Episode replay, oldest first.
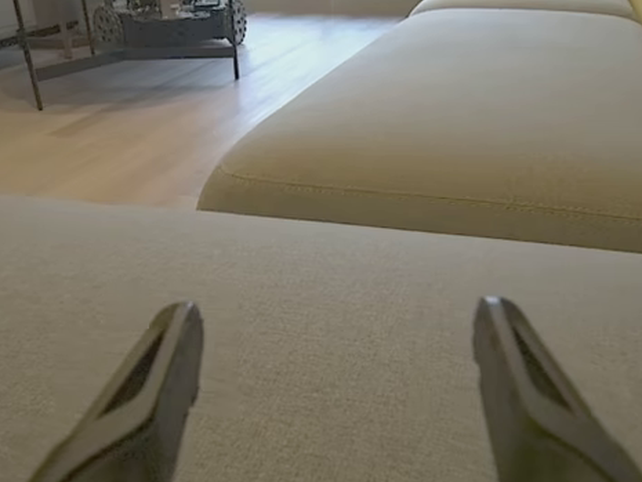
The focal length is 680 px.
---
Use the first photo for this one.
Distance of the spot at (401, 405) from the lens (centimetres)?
30.5
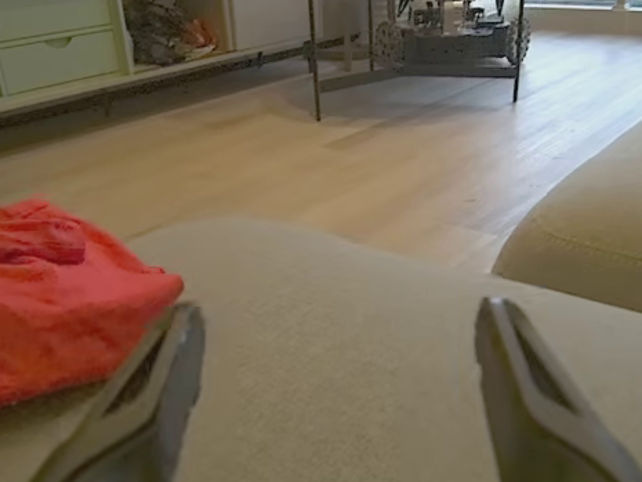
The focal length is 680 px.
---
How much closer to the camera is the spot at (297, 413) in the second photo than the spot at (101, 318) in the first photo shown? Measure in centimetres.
6.4
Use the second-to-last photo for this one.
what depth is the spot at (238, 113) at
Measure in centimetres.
217.1
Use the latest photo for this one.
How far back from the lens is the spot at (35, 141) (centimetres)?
229.3
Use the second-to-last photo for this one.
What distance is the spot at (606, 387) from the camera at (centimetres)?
31.2
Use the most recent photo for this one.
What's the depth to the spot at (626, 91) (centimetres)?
248.9
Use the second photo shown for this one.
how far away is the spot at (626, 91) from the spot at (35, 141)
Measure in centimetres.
208.6
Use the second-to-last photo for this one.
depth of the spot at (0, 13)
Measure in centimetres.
275.7
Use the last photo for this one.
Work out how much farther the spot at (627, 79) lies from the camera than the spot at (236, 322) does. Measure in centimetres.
225.2
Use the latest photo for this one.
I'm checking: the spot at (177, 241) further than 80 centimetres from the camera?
no
